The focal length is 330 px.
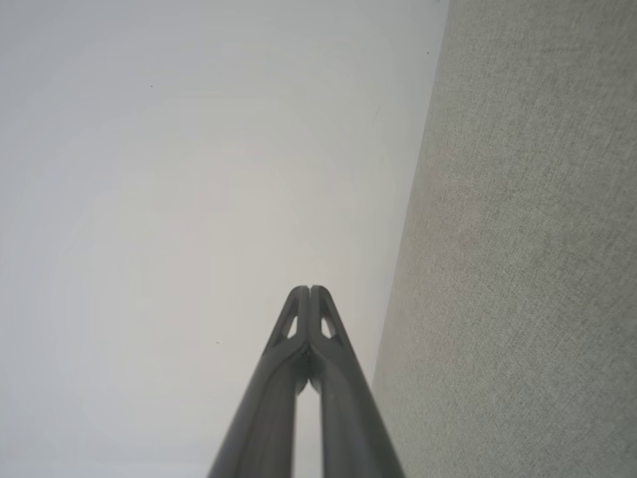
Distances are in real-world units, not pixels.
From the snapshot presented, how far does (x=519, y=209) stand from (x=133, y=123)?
47.1cm

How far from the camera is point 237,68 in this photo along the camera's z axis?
1.432ft

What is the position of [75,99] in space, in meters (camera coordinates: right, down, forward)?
(-0.328, -0.189, 0.419)

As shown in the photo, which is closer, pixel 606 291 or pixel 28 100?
pixel 606 291

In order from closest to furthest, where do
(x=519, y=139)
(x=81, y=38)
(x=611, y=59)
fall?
(x=611, y=59) < (x=519, y=139) < (x=81, y=38)

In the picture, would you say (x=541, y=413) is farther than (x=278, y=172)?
No

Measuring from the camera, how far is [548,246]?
0.171m

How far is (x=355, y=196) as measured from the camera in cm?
52.6

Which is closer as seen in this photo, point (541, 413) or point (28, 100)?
point (541, 413)

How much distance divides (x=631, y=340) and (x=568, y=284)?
35 mm

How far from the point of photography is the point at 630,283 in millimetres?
129

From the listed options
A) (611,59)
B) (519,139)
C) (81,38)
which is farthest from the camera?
(81,38)

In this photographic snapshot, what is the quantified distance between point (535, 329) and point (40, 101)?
59.7 centimetres

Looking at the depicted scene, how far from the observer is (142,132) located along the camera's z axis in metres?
0.446

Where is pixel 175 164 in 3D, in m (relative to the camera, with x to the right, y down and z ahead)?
(-0.210, -0.109, 0.469)

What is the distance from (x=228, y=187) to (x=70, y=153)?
0.228 meters

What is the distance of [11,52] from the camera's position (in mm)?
388

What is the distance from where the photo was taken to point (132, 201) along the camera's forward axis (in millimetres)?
484

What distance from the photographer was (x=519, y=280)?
194 mm

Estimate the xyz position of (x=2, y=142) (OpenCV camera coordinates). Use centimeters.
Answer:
(-44.9, -13.7, 42.9)

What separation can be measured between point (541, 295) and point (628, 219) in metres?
0.061

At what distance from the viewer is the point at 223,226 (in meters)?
0.518

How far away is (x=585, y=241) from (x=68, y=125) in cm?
57.0
